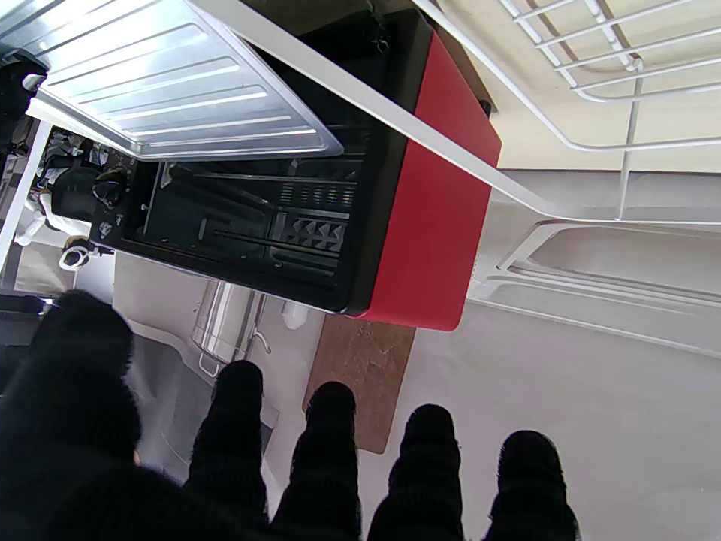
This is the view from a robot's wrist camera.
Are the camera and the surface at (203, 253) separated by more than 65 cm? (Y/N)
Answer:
N
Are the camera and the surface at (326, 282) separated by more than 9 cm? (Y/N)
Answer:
Y
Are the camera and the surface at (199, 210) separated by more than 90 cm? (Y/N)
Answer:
N
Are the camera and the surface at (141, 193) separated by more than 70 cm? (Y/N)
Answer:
N
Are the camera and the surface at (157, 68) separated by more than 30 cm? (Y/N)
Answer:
N
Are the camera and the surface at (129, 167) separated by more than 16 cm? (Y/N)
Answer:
Y
